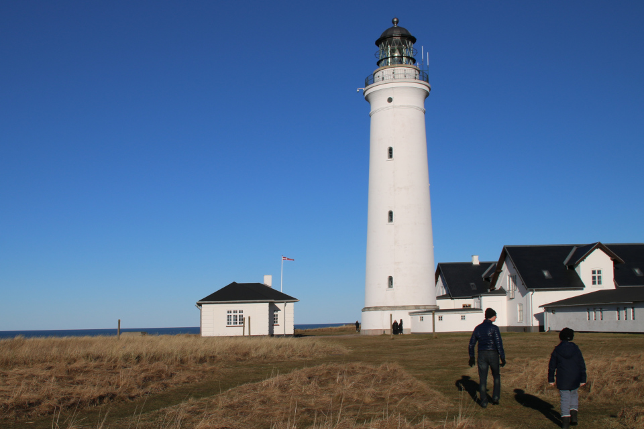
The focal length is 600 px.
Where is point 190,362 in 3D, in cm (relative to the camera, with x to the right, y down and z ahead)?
(-387, 435, 1753)

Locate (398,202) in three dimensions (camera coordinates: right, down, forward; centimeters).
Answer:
(493, -76, 3862)

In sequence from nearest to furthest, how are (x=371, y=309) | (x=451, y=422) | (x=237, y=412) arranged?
(x=451, y=422) < (x=237, y=412) < (x=371, y=309)

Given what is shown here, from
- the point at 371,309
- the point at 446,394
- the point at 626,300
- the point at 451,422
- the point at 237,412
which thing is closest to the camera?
the point at 451,422

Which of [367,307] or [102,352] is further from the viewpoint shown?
[367,307]

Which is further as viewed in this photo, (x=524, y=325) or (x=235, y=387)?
(x=524, y=325)

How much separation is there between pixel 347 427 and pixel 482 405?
11.3 ft

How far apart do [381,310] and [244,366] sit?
850 inches

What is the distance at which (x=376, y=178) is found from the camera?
130 feet

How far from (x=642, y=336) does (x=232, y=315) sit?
2524cm

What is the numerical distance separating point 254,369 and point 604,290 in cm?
2899

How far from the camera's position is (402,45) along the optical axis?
137 feet

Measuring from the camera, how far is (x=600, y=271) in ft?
131

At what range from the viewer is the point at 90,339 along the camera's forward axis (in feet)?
83.8

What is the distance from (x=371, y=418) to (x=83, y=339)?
19775 millimetres

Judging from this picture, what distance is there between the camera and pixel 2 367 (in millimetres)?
14914

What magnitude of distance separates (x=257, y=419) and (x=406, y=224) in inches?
1163

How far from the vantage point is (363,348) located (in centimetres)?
2580

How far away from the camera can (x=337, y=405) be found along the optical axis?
10945 millimetres

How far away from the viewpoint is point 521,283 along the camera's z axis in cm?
4112

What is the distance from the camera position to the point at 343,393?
11.6m

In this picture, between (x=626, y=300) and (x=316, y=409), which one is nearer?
(x=316, y=409)

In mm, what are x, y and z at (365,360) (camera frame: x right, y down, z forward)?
(1401, 4674, 19031)
